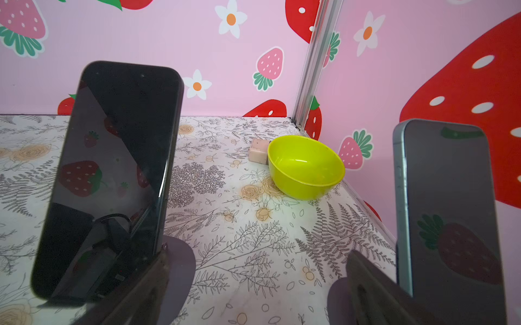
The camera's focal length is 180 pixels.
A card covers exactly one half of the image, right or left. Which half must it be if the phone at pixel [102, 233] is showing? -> right
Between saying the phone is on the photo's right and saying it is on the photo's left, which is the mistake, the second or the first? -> the first
